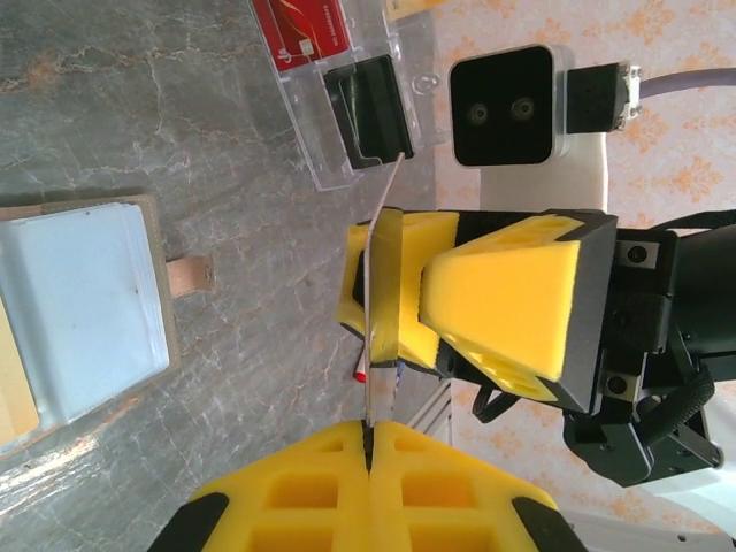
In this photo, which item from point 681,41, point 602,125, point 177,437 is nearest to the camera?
point 602,125

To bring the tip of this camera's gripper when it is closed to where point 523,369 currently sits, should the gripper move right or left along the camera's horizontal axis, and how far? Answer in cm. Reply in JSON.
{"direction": "right", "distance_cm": 3.8}

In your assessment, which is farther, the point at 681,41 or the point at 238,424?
the point at 681,41

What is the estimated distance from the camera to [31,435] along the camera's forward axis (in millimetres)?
195

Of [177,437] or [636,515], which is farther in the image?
[636,515]

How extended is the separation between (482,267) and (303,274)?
29.5 centimetres

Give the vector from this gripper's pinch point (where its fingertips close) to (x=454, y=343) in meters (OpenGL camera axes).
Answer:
(0.022, 0.018, -0.019)

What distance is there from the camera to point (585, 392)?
126mm

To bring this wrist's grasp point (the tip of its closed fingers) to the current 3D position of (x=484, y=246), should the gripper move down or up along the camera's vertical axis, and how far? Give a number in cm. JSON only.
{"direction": "up", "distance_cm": 4.2}

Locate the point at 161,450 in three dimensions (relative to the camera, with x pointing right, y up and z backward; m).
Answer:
(-0.119, -0.103, -0.266)

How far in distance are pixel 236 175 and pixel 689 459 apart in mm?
320

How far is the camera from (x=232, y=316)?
0.316 metres

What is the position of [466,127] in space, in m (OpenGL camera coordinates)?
(0.041, 0.060, -0.180)

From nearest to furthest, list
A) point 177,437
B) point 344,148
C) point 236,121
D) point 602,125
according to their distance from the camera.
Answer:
point 602,125 < point 177,437 < point 236,121 < point 344,148

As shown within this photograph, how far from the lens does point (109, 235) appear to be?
0.715ft

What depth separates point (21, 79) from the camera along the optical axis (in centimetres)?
19.6

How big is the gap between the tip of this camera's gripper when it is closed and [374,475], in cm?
2.6

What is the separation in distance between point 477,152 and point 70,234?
18.1cm

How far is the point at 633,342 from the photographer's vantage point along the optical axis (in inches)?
5.79

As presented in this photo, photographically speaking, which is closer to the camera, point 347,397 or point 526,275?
point 526,275

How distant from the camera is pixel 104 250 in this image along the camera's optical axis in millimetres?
217

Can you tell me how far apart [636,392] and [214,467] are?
0.263 metres

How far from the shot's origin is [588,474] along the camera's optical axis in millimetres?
695

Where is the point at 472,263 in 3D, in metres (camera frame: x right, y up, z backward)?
(0.025, 0.003, -0.105)

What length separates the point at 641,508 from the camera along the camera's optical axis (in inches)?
26.04

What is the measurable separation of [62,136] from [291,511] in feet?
0.736

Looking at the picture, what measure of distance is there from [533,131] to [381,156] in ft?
0.797
